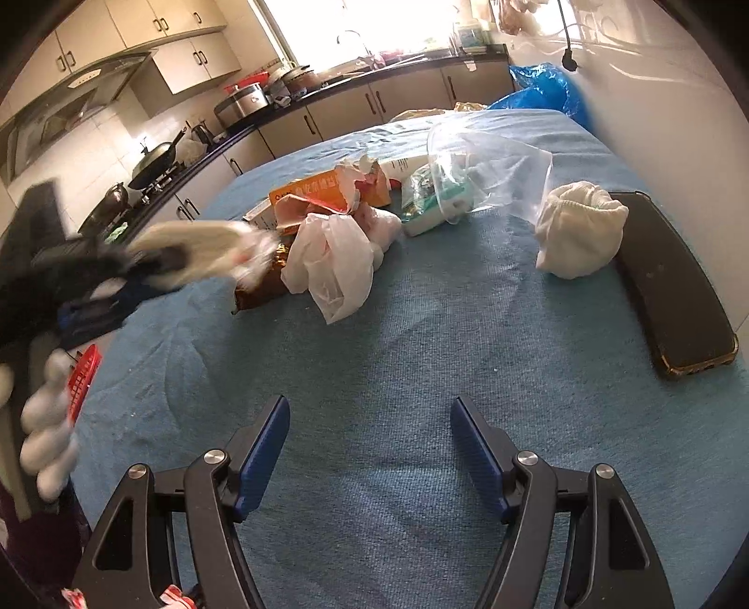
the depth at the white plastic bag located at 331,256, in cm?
14.9 cm.
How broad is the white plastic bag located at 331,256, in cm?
5.4 cm.
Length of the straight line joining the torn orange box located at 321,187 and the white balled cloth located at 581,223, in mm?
201 mm.
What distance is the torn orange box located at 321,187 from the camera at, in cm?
22.8 cm.
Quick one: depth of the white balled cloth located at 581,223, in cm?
11.3 cm.
